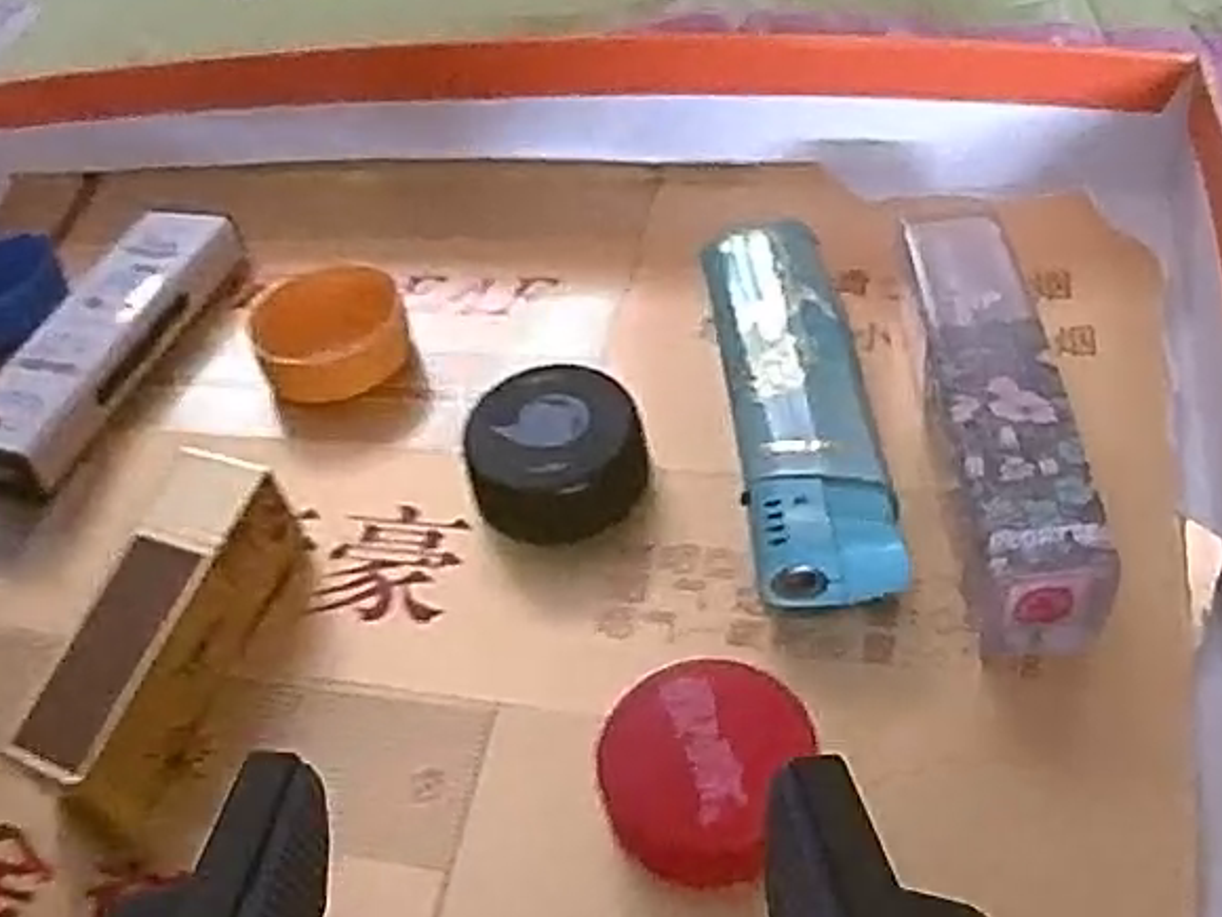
**Give the horizontal direction the blue bottle cap at pixel (1, 287) has to move in to be centred in the image.**
right

**Is the blue bottle cap at pixel (1, 287) farther from or closer to the camera than the red cap at pixel (690, 753)? State which.**
farther

**If the robot picked up the black round cap at pixel (550, 447), would it need to carry it left or right to reach the blue bottle cap at pixel (1, 287)?**
left

**Looking at the gripper camera image, is the black round cap at pixel (550, 447) wider than 0.01 m?**
yes

**In the camera image, is the black round cap at pixel (550, 447) up or down from the red cap at pixel (690, 753)?**
up

**The red cap at pixel (690, 753) stays put; if you carried the blue bottle cap at pixel (1, 287) there, would you move it right or left across the image?**
right

